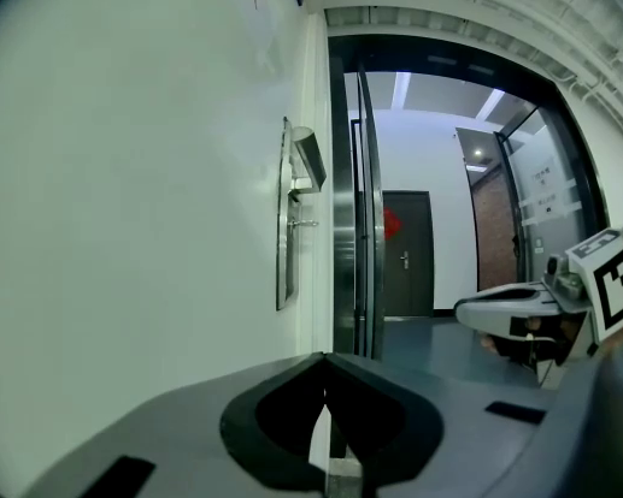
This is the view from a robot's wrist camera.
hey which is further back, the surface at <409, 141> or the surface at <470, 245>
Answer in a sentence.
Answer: For the surface at <409, 141> versus the surface at <470, 245>, the deeper object is the surface at <409, 141>.
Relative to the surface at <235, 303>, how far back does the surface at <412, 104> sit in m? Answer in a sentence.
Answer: Relative to the surface at <235, 303>, the surface at <412, 104> is further back by 2.55 metres.
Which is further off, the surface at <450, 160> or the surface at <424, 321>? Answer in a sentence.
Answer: Looking at the surface at <450, 160> and the surface at <424, 321>, the one further back is the surface at <450, 160>.
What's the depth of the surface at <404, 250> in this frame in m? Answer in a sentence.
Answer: The estimated depth of the surface at <404, 250> from the camera is 2.58 metres.
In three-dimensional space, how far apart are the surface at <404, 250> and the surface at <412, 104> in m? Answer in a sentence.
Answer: From the surface at <404, 250> to the surface at <412, 104> it is 2.91 metres.
